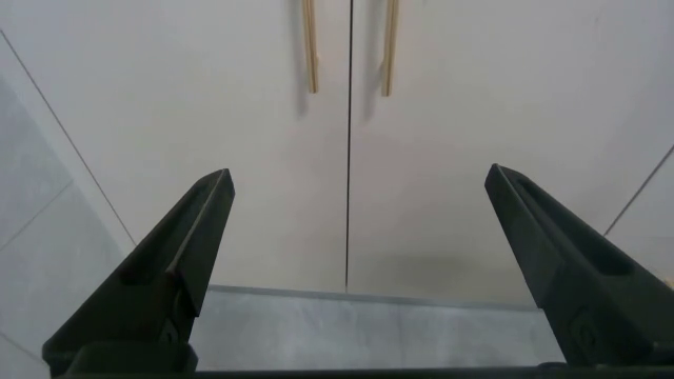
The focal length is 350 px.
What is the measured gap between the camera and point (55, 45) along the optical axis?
0.37 meters

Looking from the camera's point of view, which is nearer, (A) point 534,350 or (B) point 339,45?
(B) point 339,45

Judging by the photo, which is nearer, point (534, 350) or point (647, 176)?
point (647, 176)

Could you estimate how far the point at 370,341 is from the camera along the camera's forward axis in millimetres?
766

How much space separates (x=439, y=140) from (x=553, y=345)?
61.1cm

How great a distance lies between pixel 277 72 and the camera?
0.38 meters

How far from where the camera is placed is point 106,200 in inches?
21.29

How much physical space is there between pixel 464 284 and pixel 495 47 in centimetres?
47.1

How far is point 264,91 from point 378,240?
12.44 inches

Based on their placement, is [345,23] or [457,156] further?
[457,156]

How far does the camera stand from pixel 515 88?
378 millimetres

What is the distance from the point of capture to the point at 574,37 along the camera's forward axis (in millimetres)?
337

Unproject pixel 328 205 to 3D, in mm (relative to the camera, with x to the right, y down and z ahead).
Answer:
(-6, 19, 529)

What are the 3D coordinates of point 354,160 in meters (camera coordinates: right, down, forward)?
(0.030, -0.044, 0.463)

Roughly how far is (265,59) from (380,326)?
642 millimetres

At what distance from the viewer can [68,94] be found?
16.16 inches

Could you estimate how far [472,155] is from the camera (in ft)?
1.46
